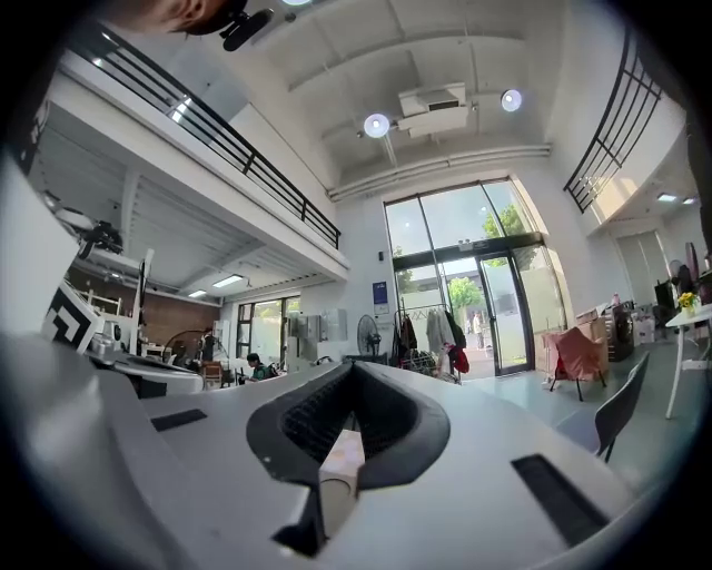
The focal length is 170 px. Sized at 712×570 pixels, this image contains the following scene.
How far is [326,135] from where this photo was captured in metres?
3.551

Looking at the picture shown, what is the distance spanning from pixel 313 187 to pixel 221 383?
507.2 centimetres

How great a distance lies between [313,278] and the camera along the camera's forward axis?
14.102ft

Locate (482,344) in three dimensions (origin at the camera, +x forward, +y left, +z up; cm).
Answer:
(273.8, -247.9, -122.7)

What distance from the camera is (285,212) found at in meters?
2.167

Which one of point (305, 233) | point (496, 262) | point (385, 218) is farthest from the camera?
point (385, 218)

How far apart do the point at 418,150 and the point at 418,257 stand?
312.1 cm

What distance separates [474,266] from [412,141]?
3.727 metres

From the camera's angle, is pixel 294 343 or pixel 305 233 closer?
pixel 305 233

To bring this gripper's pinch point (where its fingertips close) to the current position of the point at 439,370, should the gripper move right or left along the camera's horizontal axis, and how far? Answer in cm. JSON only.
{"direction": "right", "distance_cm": 118.2}

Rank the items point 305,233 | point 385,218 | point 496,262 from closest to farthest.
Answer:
point 305,233, point 496,262, point 385,218

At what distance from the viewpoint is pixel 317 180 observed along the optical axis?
3.939 meters

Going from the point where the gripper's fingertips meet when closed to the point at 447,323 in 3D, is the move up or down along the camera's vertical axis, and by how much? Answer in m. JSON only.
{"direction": "down", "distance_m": 0.654}

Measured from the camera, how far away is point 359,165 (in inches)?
177.88

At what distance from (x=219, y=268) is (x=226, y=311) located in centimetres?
373.9

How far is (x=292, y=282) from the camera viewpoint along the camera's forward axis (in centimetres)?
457.9

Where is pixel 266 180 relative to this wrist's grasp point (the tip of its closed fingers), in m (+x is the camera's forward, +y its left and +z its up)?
(2.119, 1.386, 1.633)

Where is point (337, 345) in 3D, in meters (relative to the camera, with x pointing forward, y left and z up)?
(3.239, 0.360, -1.275)

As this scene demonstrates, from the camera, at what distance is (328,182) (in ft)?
13.630

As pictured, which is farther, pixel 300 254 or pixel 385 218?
pixel 385 218

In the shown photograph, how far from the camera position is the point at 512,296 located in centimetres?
267.0

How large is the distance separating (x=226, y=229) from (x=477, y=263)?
4.656m

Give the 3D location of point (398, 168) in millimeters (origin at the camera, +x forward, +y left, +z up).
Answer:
(3619, -1059, 2781)

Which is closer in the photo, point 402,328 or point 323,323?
point 402,328

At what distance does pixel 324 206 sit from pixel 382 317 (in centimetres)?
308.4

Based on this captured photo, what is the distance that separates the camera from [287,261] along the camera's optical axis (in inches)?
131.57

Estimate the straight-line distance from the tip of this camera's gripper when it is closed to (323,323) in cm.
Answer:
356.7
